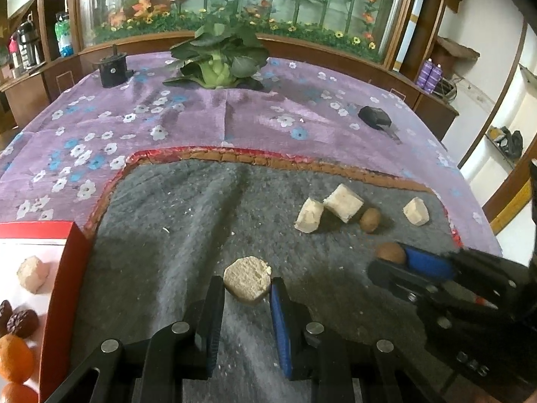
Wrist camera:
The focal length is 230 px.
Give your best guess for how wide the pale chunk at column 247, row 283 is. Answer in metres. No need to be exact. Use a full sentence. The true width of the pale chunk at column 247, row 283 is 0.02 m.
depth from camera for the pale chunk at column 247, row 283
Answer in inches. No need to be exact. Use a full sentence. From the viewpoint of this photo, the pale chunk at column 247, row 283 is 4 in away.
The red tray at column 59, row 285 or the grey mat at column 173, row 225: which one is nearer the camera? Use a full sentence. Between the grey mat at column 173, row 225 and the red tray at column 59, row 285, the nearer to the camera turns out to be the red tray.
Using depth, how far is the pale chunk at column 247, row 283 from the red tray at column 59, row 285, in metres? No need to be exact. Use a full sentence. The 3D distance between the pale chunk at column 247, row 283 and the red tray at column 59, row 285 comes to 0.11 m.
